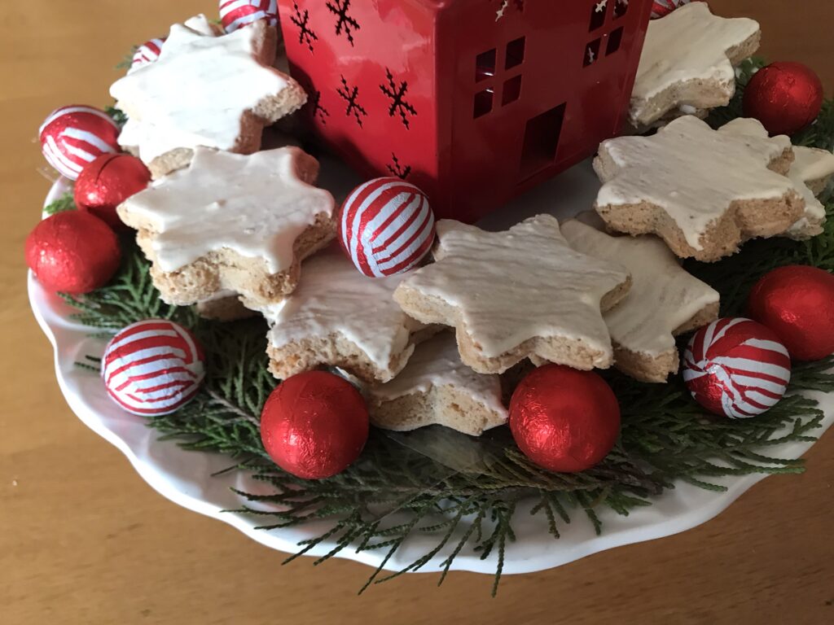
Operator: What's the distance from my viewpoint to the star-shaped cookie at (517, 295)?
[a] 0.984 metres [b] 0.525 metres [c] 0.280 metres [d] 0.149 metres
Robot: c
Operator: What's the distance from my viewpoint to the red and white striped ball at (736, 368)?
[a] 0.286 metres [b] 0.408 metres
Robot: a
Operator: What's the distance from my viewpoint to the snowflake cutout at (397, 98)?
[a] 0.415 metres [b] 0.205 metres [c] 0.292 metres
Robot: c
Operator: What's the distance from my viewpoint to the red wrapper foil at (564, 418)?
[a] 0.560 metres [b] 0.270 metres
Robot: b
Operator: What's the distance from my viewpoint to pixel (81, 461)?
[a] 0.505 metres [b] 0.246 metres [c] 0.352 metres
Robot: c
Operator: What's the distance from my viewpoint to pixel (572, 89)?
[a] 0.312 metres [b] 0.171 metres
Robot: a
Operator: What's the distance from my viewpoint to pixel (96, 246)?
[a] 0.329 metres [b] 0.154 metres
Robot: a
